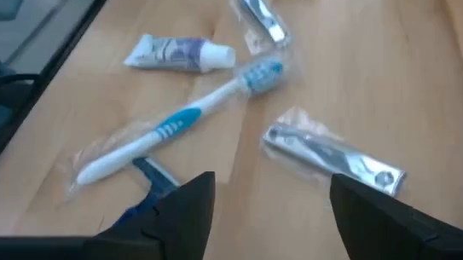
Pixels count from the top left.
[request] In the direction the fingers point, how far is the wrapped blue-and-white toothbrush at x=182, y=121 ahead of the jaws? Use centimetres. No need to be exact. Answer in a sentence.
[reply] In the pointing direction, the distance still to close between the jaws and the wrapped blue-and-white toothbrush at x=182, y=121 is 8 cm.
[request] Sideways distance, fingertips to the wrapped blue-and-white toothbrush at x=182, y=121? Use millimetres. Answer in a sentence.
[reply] The horizontal offset in the image from the tool tip to the wrapped blue-and-white toothbrush at x=182, y=121 is 58 mm to the left.
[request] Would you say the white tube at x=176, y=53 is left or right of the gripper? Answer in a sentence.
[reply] To reach the white tube at x=176, y=53, the hand has to go left.
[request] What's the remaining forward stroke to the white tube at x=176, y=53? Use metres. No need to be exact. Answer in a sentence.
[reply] Projected onto the approach axis, the distance from the fingertips to the white tube at x=176, y=53 comes to 0.12 m.
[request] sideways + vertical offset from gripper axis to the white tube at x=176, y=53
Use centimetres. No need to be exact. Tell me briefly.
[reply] Go 7 cm to the left and 4 cm up.
